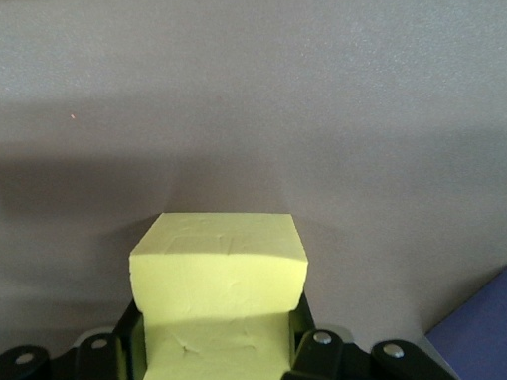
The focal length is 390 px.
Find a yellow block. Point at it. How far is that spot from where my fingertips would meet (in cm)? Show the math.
Where the fingertips would meet: pixel (220, 303), depth: about 16.4 cm
Yellow block: pixel (218, 279), depth: about 12.5 cm
Forward = object depth - fingertip depth = 12.5 - 16.4 = -3.9 cm
Right of the fingertips: about 0.2 cm
Down from the fingertips: about -2.2 cm
Distance = sqrt(forward^2 + right^2 + down^2) = sqrt((-3.9)^2 + 0.2^2 + (-2.2)^2) = 4.5 cm
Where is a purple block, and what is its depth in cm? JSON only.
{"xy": [500, 340], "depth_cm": 16.4}
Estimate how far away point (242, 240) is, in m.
0.140
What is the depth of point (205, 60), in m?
0.179
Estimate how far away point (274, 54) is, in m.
0.178
